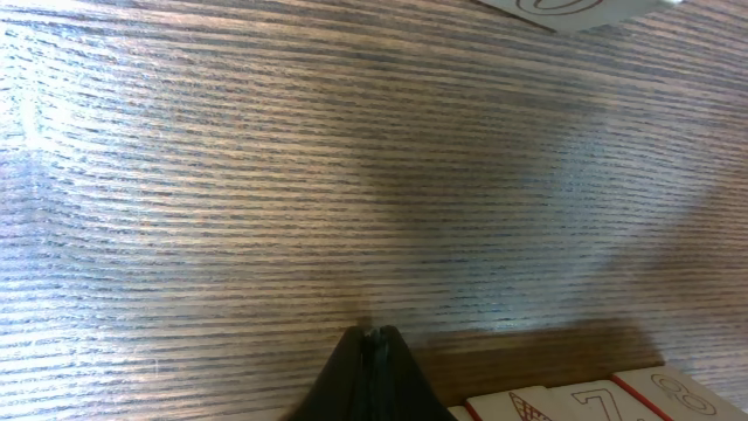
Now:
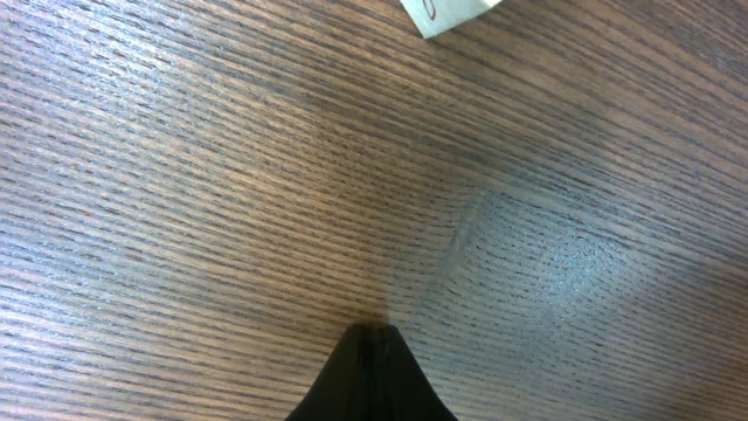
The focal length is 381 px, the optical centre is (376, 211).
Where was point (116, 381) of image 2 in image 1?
out of view
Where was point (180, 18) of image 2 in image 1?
out of view
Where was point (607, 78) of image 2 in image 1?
out of view
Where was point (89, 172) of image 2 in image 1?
out of view
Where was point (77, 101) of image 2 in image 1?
out of view
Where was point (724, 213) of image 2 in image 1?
out of view
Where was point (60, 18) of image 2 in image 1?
out of view
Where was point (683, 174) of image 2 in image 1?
out of view
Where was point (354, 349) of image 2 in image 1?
on the gripper
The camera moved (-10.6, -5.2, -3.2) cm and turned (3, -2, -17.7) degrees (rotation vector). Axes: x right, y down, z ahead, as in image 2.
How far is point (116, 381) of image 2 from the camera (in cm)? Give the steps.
Match in image 1: out of view, so can't triangulate
Depth: about 9.0 cm
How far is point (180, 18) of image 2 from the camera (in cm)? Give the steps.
Match in image 1: out of view, so can't triangulate
Depth: about 7.1 cm
